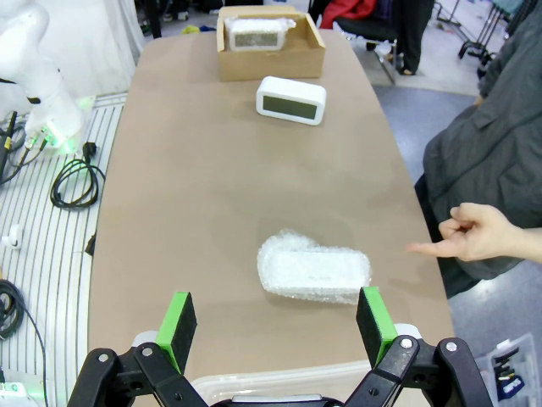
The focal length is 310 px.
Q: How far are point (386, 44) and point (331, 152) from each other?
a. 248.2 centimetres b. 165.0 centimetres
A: a
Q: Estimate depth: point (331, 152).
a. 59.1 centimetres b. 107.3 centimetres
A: a
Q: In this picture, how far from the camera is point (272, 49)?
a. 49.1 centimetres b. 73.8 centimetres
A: b
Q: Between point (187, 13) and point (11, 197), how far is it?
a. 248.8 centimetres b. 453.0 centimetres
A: a
